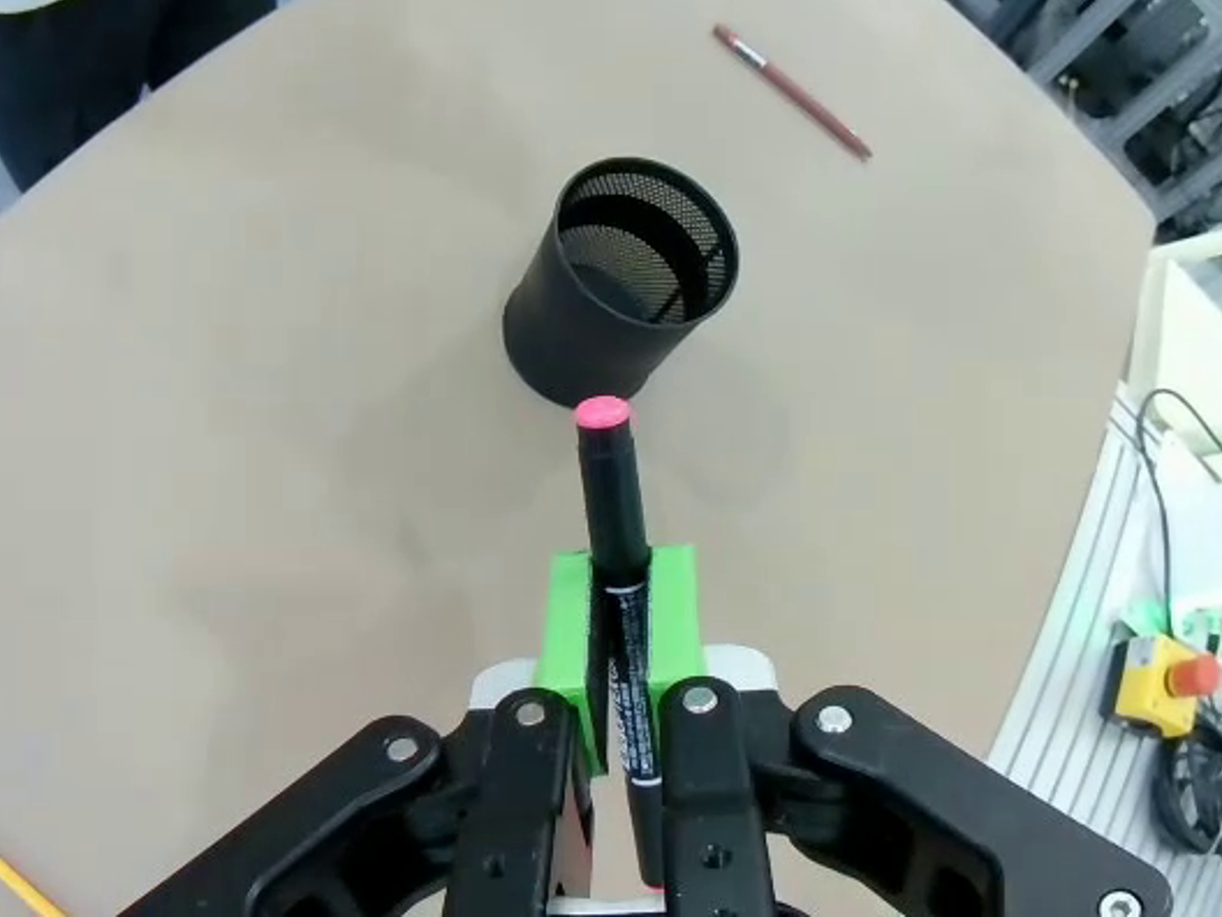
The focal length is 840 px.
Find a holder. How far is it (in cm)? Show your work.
Position in the image: (621, 274)
Edges: (519, 373), (700, 187)
Span in the image = sqrt((700 - 519)**2 + (373 - 187)**2) = 260 px
Physical span ~ 12.3 cm
Distance = focal length * physical span / span in the image = 840 * 12.3 / 260 = 39.7 cm
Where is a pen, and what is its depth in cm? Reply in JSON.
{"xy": [609, 547], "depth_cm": 13.9}
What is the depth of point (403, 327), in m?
0.402
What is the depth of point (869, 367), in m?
0.493
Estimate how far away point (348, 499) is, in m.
0.363
